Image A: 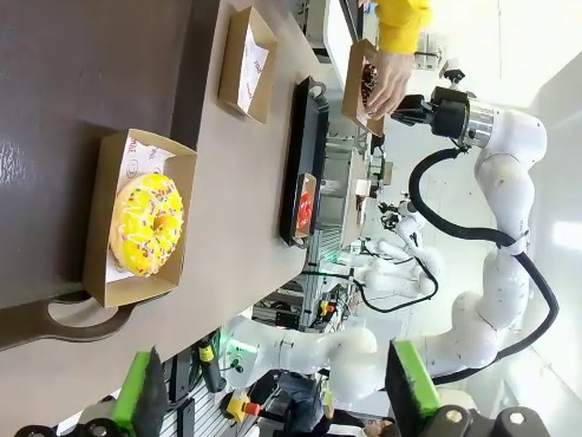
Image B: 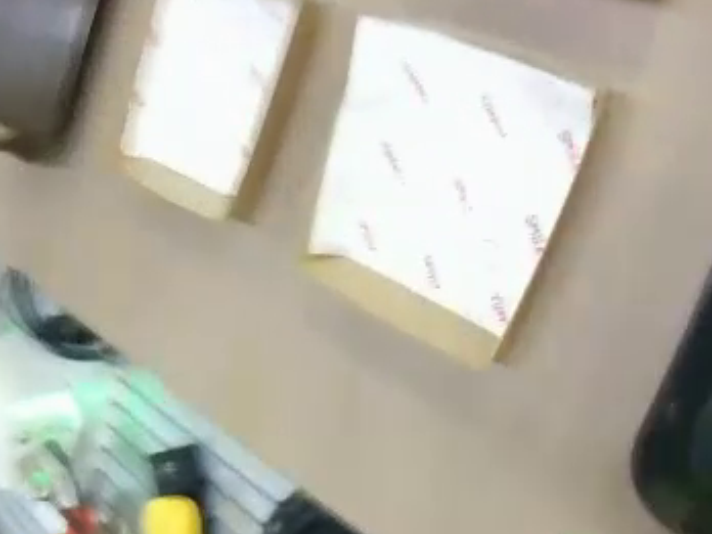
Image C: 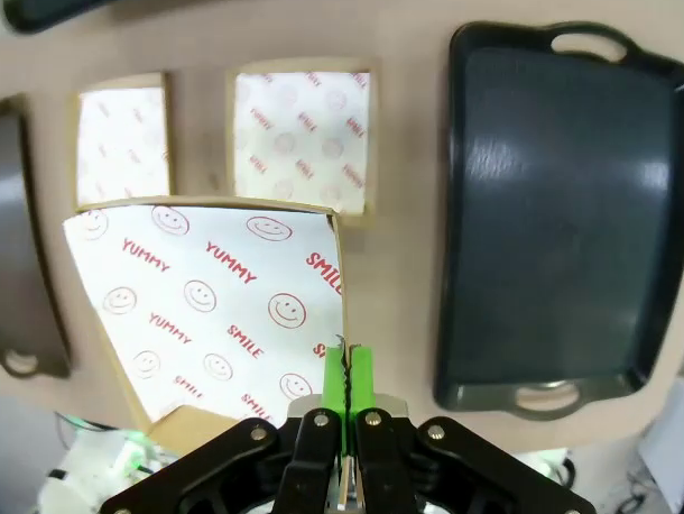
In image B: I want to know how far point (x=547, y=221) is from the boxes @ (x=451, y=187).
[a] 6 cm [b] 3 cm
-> [a]
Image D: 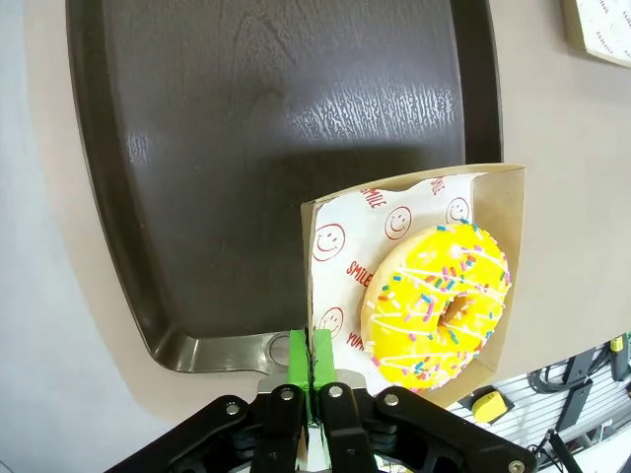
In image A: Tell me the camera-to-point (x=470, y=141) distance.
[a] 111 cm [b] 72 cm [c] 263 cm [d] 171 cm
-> [b]
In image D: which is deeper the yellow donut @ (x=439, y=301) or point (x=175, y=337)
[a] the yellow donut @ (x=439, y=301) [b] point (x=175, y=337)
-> [b]
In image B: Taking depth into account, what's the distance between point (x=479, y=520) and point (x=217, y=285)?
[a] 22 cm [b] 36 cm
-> [a]
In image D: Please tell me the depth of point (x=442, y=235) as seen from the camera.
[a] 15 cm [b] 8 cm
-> [a]
